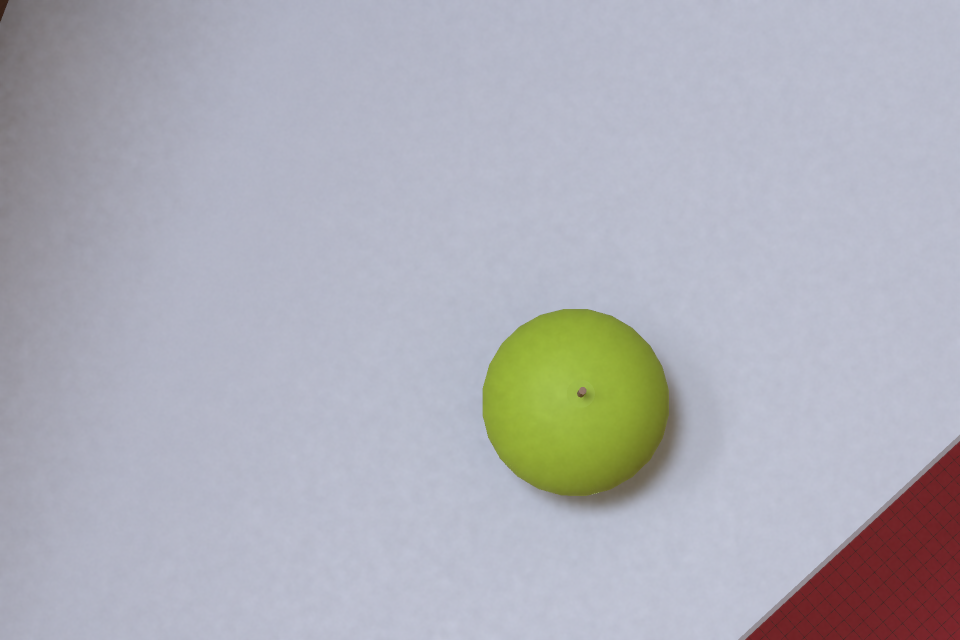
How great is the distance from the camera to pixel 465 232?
0.65 metres

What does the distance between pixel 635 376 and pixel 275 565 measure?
0.15 metres

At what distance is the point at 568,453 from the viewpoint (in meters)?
0.58

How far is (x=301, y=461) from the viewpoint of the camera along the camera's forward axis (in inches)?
24.96

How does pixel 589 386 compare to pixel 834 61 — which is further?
pixel 834 61

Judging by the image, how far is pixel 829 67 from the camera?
657mm

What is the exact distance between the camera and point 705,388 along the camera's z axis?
639mm

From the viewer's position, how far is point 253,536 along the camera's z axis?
63.0 cm

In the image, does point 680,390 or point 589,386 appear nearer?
point 589,386

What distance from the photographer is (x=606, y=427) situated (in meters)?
0.58

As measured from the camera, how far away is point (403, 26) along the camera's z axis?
2.159 feet

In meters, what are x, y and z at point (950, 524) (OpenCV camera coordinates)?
(0.414, 0.180, 1.502)

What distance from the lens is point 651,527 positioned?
63.1 centimetres

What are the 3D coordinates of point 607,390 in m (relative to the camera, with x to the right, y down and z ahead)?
(0.043, 0.024, 0.578)

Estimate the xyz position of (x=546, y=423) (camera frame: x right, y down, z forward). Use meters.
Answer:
(0.023, 0.035, 0.578)

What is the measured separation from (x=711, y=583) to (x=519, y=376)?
4.53 inches

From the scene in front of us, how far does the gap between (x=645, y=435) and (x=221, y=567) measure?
6.53 inches

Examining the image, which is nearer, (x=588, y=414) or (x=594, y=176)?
(x=588, y=414)

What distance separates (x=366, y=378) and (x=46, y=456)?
122 millimetres

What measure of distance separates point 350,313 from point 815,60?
20.3cm

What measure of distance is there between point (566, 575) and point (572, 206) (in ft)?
0.46
